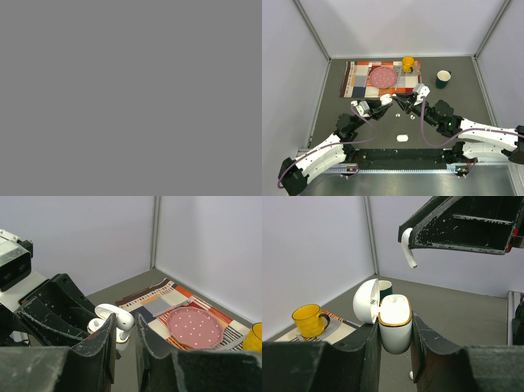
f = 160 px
I need to know whether the lid at column 363, row 298 is less than 120 millimetres from the hand's fingertips. Answer: Yep.
Give me the depth of the open white charging case at column 394, row 312. Roughly is fine. Answer: 112 millimetres.
